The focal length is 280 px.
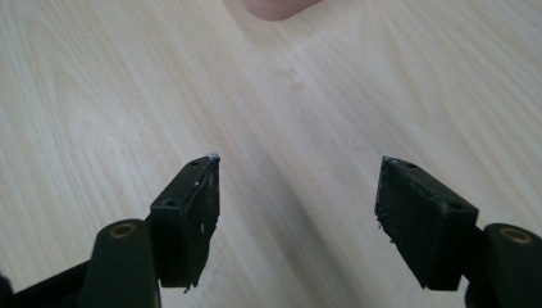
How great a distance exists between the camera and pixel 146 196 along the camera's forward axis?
0.154 metres

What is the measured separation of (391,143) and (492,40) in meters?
0.098

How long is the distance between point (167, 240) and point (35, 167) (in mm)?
141

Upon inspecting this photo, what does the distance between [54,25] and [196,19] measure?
91 mm

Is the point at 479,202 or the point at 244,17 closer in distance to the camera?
the point at 479,202

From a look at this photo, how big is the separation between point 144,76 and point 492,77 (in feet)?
0.701

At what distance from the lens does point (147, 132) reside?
6.34 inches

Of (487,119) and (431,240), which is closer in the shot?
(431,240)

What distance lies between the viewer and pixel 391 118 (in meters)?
0.163

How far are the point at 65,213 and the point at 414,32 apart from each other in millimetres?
232

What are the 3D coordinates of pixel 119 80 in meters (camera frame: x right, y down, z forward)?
(-0.092, -0.045, 0.168)

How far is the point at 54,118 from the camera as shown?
16.2cm

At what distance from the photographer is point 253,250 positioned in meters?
0.148

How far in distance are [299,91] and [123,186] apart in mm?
114

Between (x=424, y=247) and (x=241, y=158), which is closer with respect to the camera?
(x=424, y=247)

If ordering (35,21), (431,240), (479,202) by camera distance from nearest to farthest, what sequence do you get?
(431,240), (479,202), (35,21)

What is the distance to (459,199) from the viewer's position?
69 millimetres

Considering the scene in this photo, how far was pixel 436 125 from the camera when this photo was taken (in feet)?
0.534

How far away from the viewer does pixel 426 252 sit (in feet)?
0.238

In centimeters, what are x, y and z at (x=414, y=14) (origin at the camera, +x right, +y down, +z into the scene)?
(9.2, -9.0, 17.8)

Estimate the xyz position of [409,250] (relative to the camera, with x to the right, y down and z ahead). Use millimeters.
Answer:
(40, 28, 80)

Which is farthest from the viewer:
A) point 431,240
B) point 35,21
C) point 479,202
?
point 35,21

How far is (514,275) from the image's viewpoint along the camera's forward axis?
2.05 inches
